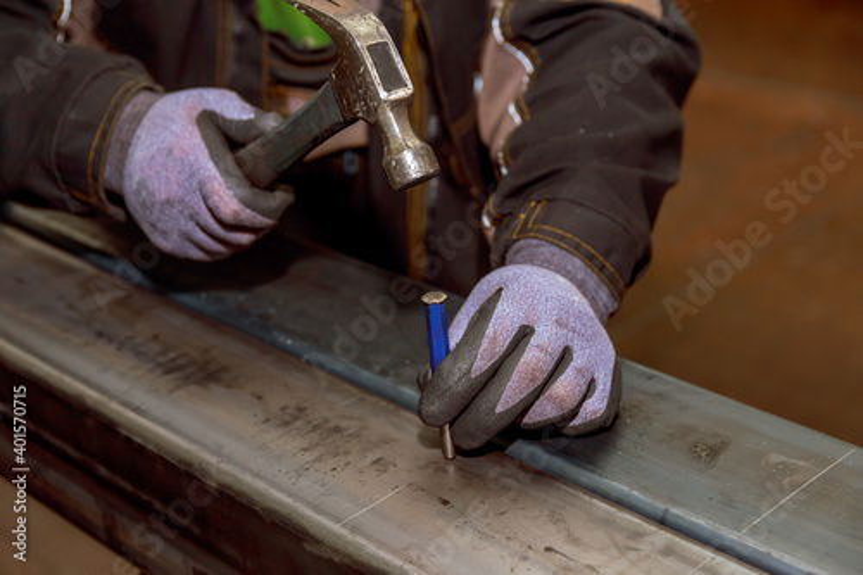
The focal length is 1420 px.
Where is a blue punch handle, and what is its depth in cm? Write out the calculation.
Location: (437, 327)
Edge pixels: (435, 292), (435, 368)
Apparent size = 368 - 292 = 76 px
True size ~ 4.3 cm
Distance = focal length * true size / apparent size = 1420 * 4.3 / 76 = 80.3 cm
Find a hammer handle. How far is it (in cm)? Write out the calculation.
Location: (292, 139)
Edge pixels: (245, 176), (337, 102)
Apparent size = sqrt((337 - 245)**2 + (176 - 102)**2) = 118 px
True size ~ 7.1 cm
Distance = focal length * true size / apparent size = 1420 * 7.1 / 118 = 85.4 cm
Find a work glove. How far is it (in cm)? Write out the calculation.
Location: (527, 353)
Edge pixels: (453, 439), (598, 277)
Apparent size = sqrt((598 - 453)**2 + (439 - 277)**2) = 217 px
True size ~ 12.7 cm
Distance = focal length * true size / apparent size = 1420 * 12.7 / 217 = 83.1 cm
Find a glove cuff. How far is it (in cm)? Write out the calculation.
Location: (568, 271)
Edge pixels: (516, 242), (617, 306)
Apparent size = sqrt((617 - 516)**2 + (306 - 242)**2) = 120 px
True size ~ 7.7 cm
Distance = focal length * true size / apparent size = 1420 * 7.7 / 120 = 91.1 cm
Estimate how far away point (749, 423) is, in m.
0.860
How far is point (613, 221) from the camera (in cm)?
94.0
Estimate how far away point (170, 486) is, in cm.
85.8
